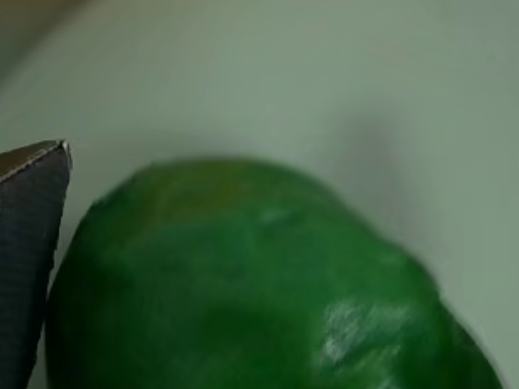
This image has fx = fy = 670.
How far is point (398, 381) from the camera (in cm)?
7.7
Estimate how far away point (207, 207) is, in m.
0.085
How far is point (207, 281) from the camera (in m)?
0.076
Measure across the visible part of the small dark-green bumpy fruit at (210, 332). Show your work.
Physical size ≈ 5.4 cm
Opposite edges: (46, 332), (467, 332)
Apparent size = 467 − 46 = 421 px
